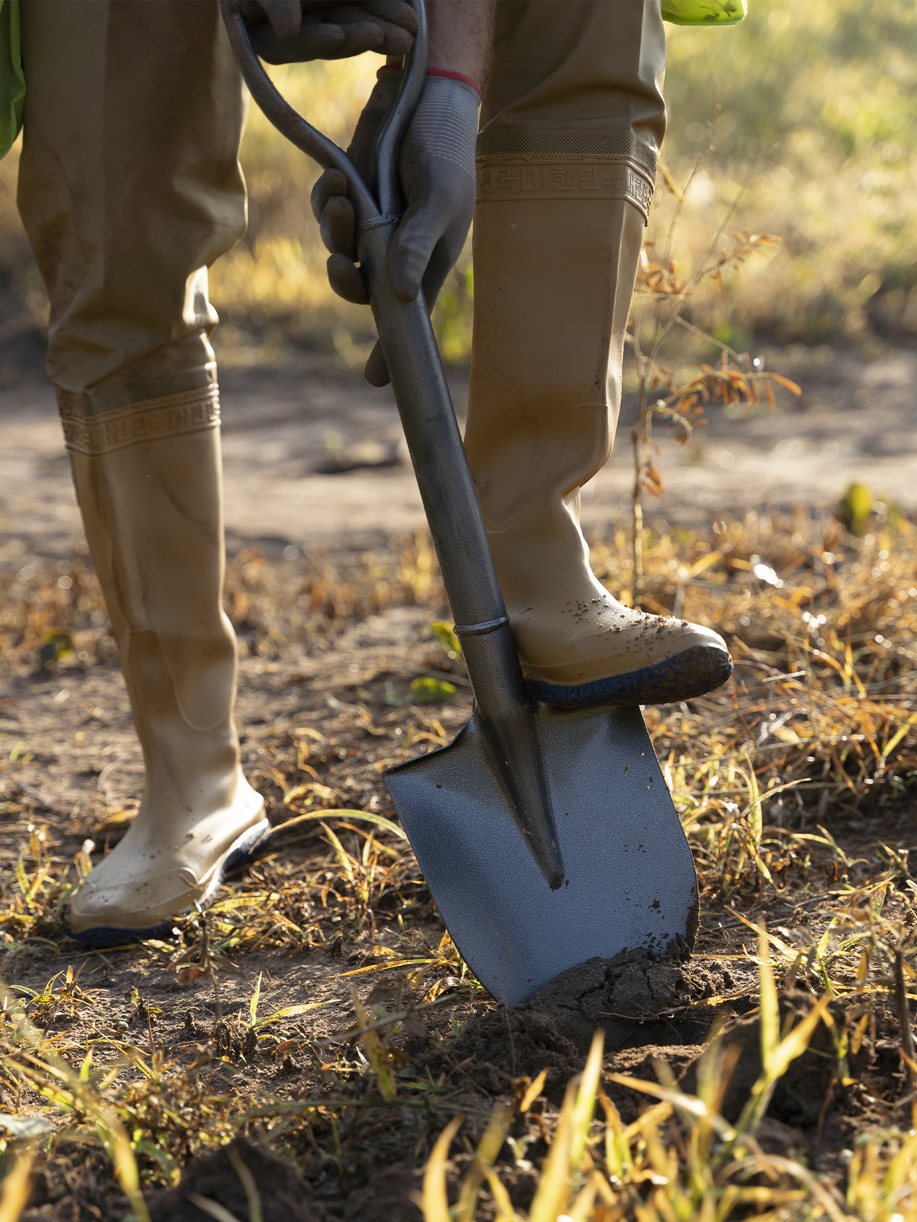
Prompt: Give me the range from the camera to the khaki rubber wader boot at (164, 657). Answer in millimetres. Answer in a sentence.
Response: The camera's distance to the khaki rubber wader boot at (164, 657) comes out to 1363 mm.

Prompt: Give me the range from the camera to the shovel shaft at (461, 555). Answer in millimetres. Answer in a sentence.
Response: The camera's distance to the shovel shaft at (461, 555) comes out to 1180 mm.

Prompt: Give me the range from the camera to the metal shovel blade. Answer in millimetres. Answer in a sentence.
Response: The camera's distance to the metal shovel blade comes out to 1169 mm.

